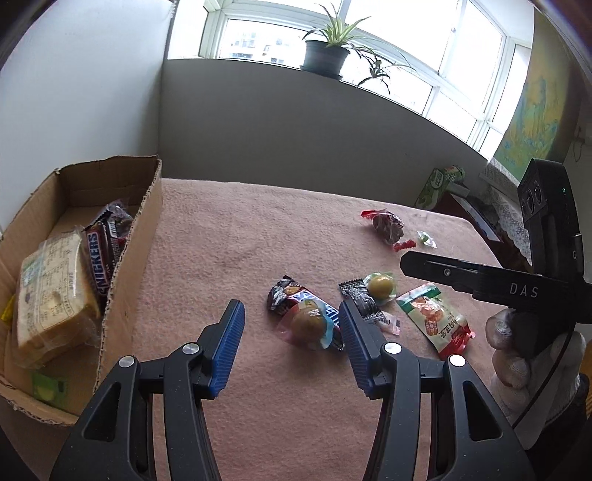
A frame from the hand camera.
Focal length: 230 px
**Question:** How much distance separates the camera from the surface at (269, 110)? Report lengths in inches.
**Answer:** Approximately 24.6 inches.

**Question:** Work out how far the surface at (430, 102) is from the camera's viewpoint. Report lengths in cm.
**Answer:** About 128.5 centimeters.

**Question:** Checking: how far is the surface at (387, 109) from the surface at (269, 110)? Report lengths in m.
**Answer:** It's about 0.422 meters.

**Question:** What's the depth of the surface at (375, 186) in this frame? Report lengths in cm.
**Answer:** About 89.1 centimeters from the camera.

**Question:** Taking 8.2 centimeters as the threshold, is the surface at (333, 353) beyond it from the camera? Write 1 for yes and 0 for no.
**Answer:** 1

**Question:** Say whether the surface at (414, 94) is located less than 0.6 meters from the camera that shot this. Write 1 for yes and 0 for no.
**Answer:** 0

